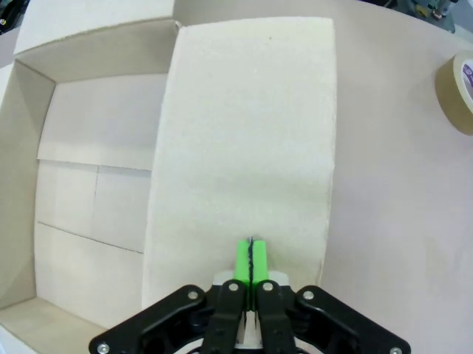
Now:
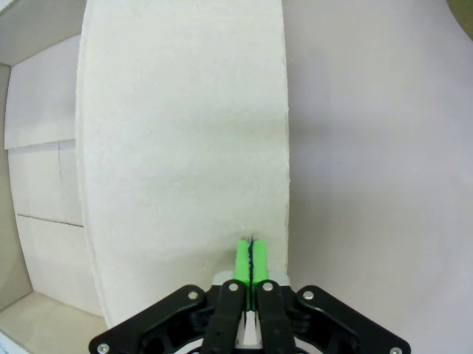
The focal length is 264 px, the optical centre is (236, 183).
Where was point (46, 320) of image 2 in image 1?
[51, 324]
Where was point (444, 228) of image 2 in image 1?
[414, 275]
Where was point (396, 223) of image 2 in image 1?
[375, 269]
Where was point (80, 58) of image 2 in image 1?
[164, 109]
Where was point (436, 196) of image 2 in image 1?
[408, 249]
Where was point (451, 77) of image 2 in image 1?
[429, 157]
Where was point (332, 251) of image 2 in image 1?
[323, 287]
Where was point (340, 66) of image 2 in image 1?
[344, 145]
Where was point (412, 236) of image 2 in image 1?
[387, 280]
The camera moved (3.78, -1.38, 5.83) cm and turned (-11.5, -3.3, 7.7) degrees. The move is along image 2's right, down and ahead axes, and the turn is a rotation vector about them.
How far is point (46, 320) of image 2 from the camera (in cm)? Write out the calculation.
Same point in image 1: (51, 324)
Lens distortion: too large to triangulate
Depth ≈ 24.3 cm
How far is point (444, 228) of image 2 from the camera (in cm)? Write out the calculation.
Same point in image 1: (414, 275)
Lens distortion: too large to triangulate
Depth ≈ 19.5 cm
